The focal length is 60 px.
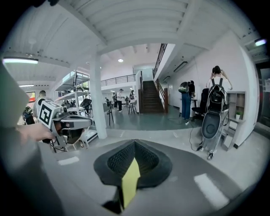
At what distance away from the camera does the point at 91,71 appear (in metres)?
1.44

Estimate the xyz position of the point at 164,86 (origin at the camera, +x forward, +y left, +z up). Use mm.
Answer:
(5548, -2767, 1995)

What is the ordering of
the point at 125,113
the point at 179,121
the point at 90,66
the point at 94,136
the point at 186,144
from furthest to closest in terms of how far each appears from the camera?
the point at 125,113
the point at 179,121
the point at 94,136
the point at 90,66
the point at 186,144

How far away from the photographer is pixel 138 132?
5.527ft

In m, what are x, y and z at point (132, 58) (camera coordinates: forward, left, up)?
(5.361, 0.275, 4.821)

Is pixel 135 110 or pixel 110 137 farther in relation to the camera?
pixel 135 110

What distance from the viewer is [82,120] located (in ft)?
0.56

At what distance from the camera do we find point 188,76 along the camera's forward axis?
248.9 cm

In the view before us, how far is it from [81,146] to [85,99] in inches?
52.04

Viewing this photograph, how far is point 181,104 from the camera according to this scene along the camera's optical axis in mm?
2759

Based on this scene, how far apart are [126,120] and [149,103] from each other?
6.537ft

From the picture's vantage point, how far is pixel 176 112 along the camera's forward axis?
297.3cm

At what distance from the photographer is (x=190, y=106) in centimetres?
207.5

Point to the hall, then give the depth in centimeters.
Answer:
[185,99], 191.0 centimeters

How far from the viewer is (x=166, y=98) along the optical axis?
308.1 cm

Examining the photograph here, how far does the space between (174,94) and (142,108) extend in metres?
3.00

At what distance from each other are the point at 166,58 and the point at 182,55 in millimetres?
747

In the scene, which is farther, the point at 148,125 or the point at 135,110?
the point at 135,110
